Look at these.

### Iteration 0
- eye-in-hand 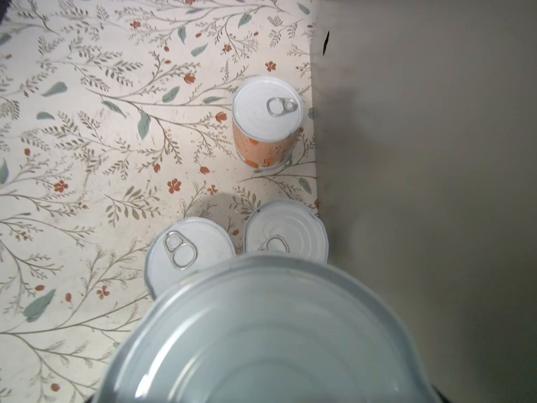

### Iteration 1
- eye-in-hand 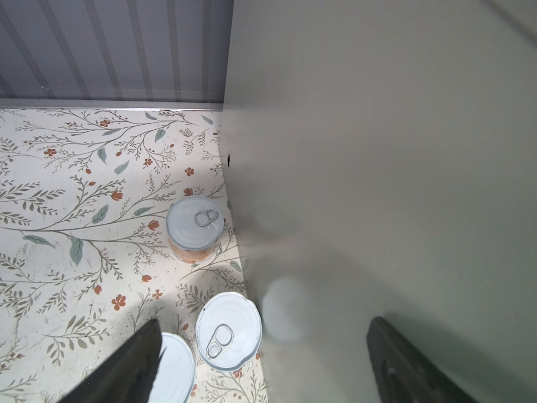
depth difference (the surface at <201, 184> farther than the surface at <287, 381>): 0.189 metres
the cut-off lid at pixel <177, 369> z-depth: 0.228 metres
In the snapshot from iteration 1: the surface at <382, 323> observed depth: 0.088 metres
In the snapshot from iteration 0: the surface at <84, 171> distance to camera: 0.264 metres
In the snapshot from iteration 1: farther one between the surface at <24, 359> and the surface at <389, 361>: the surface at <24, 359>
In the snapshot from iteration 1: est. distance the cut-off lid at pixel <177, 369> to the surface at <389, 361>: 0.227 metres
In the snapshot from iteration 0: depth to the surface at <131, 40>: 0.327 metres
